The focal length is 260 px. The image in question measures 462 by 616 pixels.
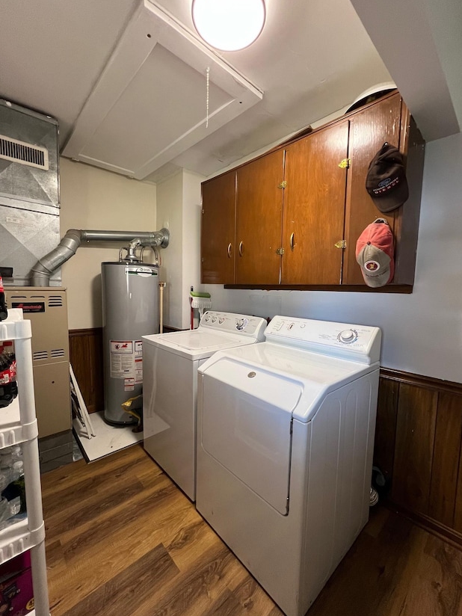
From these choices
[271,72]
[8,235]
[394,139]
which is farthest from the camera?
[8,235]

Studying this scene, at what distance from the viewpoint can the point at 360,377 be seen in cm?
124

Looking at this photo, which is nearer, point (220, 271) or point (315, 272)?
point (315, 272)

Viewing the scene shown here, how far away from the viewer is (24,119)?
1.82 metres

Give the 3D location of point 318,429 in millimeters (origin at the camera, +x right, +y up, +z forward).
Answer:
(337, -466, 986)

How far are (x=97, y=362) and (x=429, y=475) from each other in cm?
284

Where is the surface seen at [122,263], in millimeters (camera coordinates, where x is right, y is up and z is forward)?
(-986, 405, 2375)

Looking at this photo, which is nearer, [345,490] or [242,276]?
[345,490]

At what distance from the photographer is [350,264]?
133cm

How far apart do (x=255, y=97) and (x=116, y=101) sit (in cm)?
88

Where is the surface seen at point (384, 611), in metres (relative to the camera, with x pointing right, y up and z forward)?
(0.64, -1.26, 1.06)

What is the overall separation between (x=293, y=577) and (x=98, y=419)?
88.3 inches

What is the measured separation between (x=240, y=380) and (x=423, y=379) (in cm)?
101

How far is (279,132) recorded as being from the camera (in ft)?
6.54

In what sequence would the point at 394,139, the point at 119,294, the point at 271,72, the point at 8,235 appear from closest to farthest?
the point at 394,139 → the point at 271,72 → the point at 8,235 → the point at 119,294

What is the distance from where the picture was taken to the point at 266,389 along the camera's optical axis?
3.67 feet

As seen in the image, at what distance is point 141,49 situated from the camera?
4.22 ft

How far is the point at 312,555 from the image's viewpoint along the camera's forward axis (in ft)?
3.43

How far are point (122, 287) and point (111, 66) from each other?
1518 millimetres

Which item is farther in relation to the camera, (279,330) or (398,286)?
(279,330)

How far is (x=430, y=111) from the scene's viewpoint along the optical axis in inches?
43.9

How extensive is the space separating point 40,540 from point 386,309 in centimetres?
182

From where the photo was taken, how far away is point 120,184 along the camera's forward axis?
277 cm
